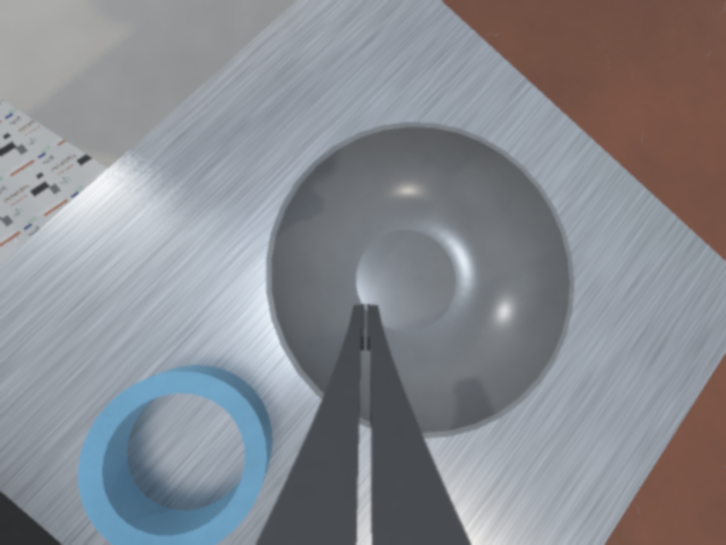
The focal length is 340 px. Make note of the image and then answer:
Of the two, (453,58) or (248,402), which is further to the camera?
(453,58)

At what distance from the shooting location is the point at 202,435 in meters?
0.216

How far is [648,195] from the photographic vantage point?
0.273m

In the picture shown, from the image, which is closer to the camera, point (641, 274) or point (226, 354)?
point (226, 354)

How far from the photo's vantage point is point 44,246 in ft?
0.714

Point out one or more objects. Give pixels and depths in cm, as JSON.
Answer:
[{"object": "bowl", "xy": [427, 268], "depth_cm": 24.1}]

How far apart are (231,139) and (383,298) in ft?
0.506

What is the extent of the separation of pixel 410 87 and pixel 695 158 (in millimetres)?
247

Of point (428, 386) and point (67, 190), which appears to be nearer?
point (428, 386)

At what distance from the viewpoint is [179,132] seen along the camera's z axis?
23.5 cm

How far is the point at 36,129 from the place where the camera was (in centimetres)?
108.7

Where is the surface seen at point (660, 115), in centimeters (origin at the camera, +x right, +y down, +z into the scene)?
(24.9, -13.1, 28.4)

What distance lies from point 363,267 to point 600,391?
19.7cm

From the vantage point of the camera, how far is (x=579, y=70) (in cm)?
28.0

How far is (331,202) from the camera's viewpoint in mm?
219

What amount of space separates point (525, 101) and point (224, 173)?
0.237 metres

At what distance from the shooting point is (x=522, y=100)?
0.882ft

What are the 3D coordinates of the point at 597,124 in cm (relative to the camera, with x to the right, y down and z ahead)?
(19.1, -12.1, 27.6)
